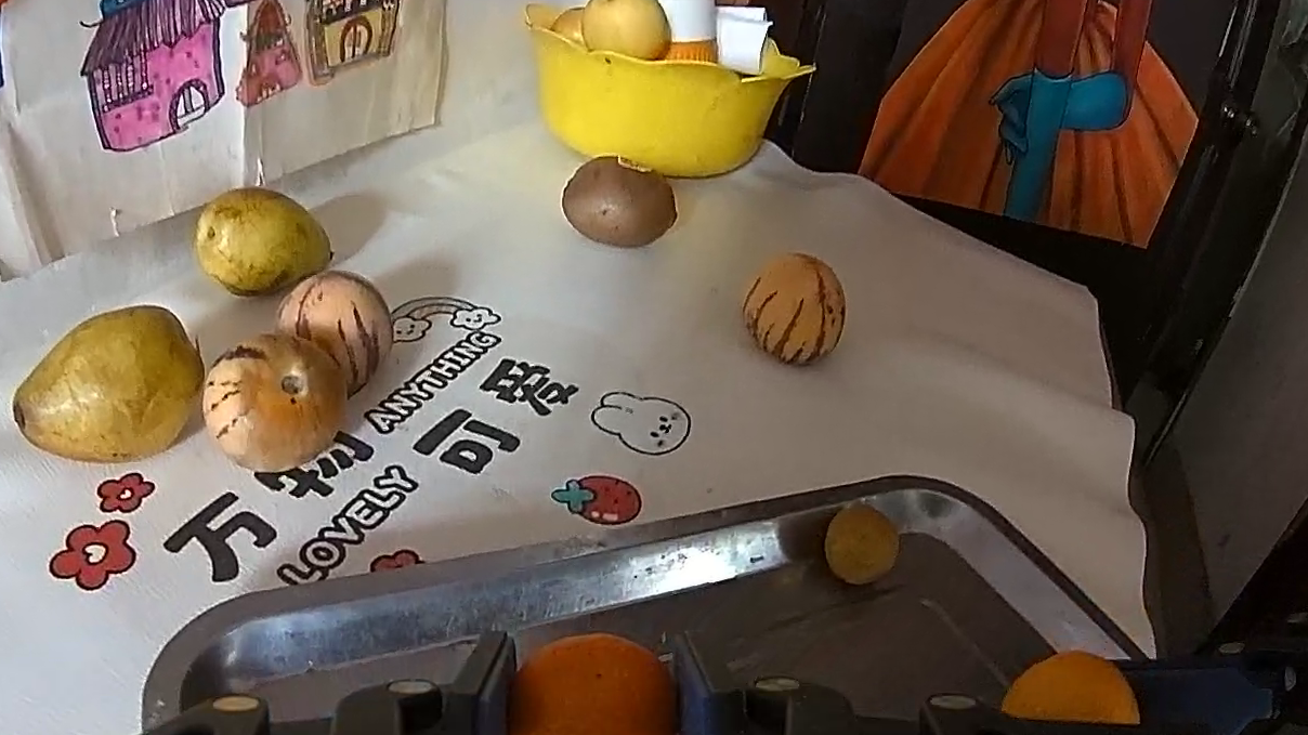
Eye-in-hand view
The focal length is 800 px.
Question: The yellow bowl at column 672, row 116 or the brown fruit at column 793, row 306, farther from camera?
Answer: yellow bowl

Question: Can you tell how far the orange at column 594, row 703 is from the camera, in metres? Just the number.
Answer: 0.13

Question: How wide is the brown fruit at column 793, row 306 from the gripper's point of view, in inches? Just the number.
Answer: 2

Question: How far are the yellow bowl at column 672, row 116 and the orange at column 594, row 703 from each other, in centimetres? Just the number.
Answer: 46

